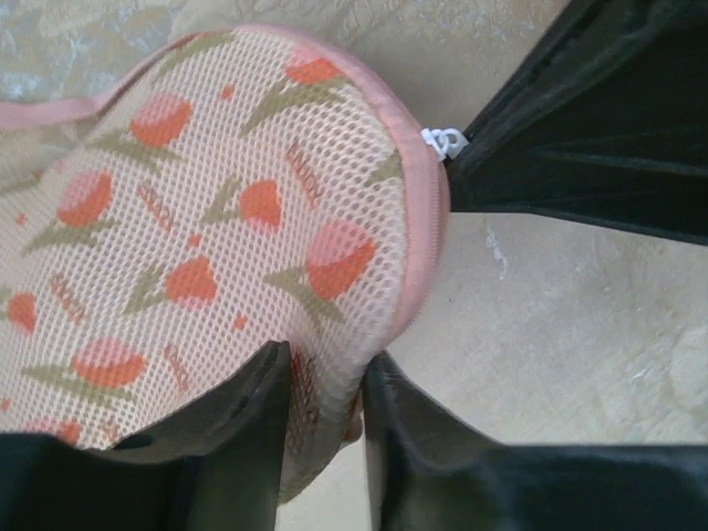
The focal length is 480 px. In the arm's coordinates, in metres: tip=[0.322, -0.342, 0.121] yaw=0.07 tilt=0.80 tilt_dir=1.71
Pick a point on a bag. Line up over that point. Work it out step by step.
Bag: at (86, 284)
Going straight down, the gripper lands at: (326, 347)
Error right in the image ≈ -0.097 m
Error up in the image ≈ 0.016 m
Image right, in the arm's axes = (cos(yaw), sin(yaw)) = (cos(0.07), sin(0.07)) = (0.998, 0.070)
Image up, in the arm's axes = (-sin(yaw), cos(yaw)) = (-0.070, 0.998)
Move = error right × image right + error up × image up = -0.097 × (0.998, 0.070) + 0.016 × (-0.070, 0.998) = (-0.098, 0.009) m
New position = tip + move = (0.322, -0.342) + (-0.098, 0.009) = (0.224, -0.333) m
Length of the move = √((-0.098)² + 0.009²) = 0.098 m
Lined up before moving (within 0.02 m)? 0.098 ≥ 0.02, so no
